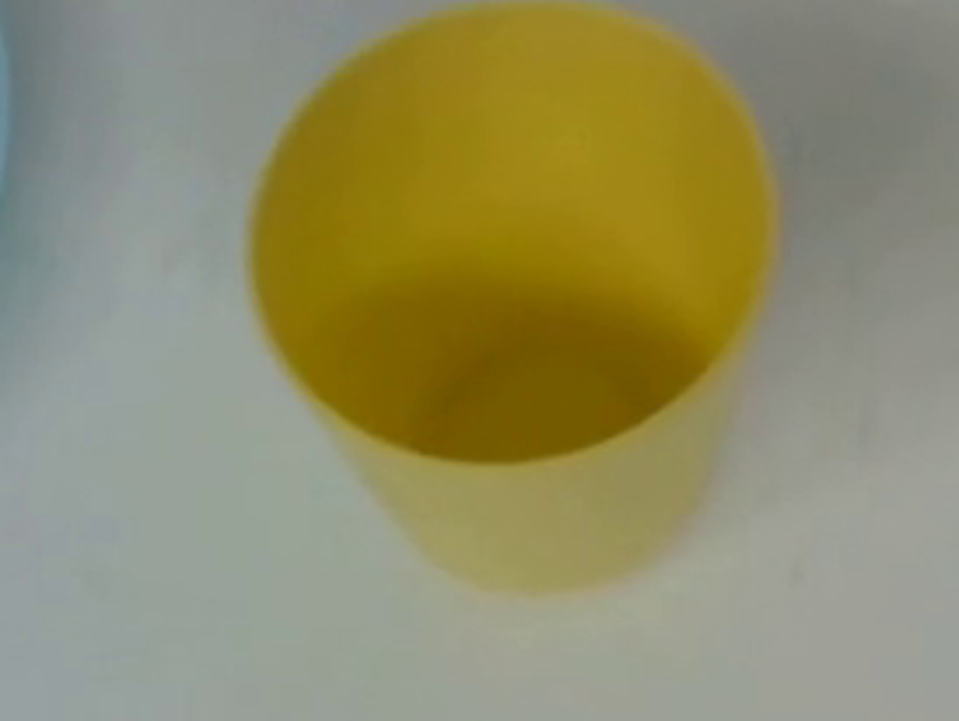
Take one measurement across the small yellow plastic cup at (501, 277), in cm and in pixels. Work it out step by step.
Actual span ~ 9.4 cm
Edges: (423, 545), (582, 1)
Apparent span = sqrt((582 - 423)**2 + (545 - 1)**2) = 567 px
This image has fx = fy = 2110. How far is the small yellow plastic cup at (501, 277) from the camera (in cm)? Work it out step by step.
Depth = focal length * actual span / apparent span = 2110 * 9.4 / 567 = 35.0 cm
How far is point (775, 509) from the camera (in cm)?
38.8
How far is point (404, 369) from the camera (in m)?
0.40
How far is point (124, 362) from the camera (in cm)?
42.9
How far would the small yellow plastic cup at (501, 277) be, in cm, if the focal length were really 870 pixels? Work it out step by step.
Depth = focal length * actual span / apparent span = 870 * 9.4 / 567 = 14.4 cm
